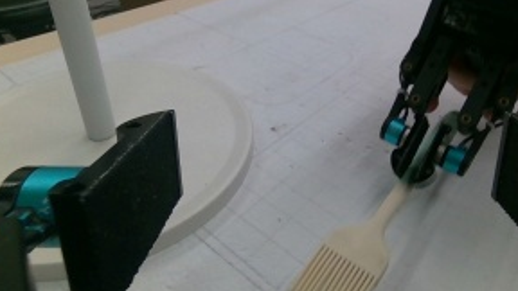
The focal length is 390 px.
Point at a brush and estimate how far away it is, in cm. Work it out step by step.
Position in the image: (339, 277)
Edge pixels: (336, 231), (385, 265)
Apparent size = √((385 - 336)² + (265 - 231)²) = 60 px
Physical size ≈ 2.9 cm
Distance from the camera = focal length × physical size / apparent size = 390 × 2.9 / 60 = 18.9 cm
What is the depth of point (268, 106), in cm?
33.3
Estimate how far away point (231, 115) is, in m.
0.30
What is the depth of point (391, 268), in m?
0.21
